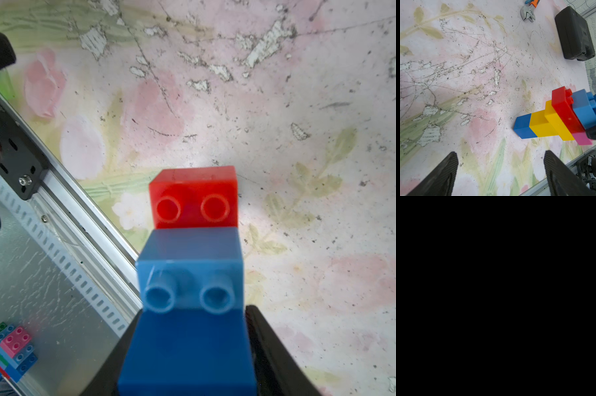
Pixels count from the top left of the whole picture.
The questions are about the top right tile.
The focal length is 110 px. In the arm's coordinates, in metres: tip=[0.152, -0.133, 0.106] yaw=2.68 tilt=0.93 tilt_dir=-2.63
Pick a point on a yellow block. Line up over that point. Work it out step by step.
Yellow block: at (558, 117)
Going straight down, the gripper lands at: (463, 144)
Offset right in the image ≈ 0.098 m
Offset up in the image ≈ 0.036 m
Image right, in the arm's axes = (cos(yaw), sin(yaw)) = (cos(2.68), sin(2.68)) = (-0.895, 0.445)
Image up, in the arm's axes = (-sin(yaw), cos(yaw)) = (-0.445, -0.895)
Move = offset right × image right + offset up × image up = 0.098 × (-0.895, 0.445) + 0.036 × (-0.445, -0.895) = (-0.104, 0.011) m
Goal = tip + move = (0.152, -0.133) + (-0.104, 0.011) = (0.048, -0.122) m
Distance to move = √((-0.104)² + 0.011²) = 0.105 m
Lined up to begin with (within 0.02 m)? 0.105 ≥ 0.02, so no
